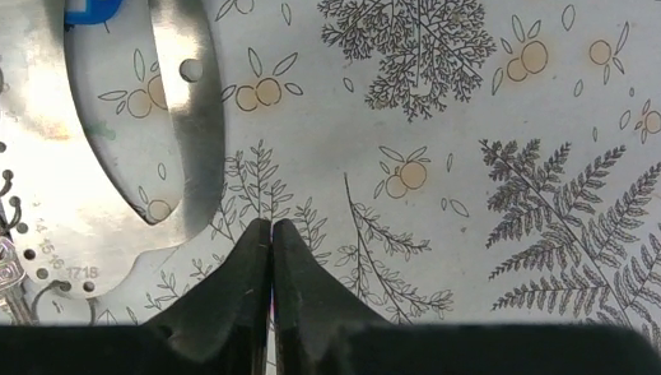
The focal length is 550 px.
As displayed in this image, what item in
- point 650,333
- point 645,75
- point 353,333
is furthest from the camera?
point 650,333

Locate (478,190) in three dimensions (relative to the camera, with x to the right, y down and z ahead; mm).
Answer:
(54, 1, 211)

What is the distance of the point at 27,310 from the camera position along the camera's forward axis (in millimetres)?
199

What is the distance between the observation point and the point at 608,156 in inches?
8.46

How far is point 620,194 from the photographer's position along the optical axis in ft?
0.72

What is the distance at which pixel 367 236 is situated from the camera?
0.21 metres

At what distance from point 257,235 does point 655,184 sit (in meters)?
0.17

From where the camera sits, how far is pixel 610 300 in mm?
228

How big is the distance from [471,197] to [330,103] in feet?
0.21

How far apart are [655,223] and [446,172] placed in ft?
0.28

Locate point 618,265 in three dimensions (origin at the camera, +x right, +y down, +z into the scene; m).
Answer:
(0.110, 0.030, 0.225)

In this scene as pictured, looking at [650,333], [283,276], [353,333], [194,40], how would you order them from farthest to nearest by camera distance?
[650,333] → [194,40] → [283,276] → [353,333]

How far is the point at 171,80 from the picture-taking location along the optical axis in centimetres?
18.8

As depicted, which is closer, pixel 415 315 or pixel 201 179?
pixel 201 179

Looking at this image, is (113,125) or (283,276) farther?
(113,125)

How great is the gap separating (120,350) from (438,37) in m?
0.18

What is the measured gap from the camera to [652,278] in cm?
22.8

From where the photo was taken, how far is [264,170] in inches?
7.84

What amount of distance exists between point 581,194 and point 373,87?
8.9 centimetres

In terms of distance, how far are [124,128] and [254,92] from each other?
4.8 centimetres

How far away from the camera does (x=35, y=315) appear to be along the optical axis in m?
0.20

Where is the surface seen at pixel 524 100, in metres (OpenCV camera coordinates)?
(0.069, -0.032, 0.206)

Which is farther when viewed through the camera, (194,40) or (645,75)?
(645,75)
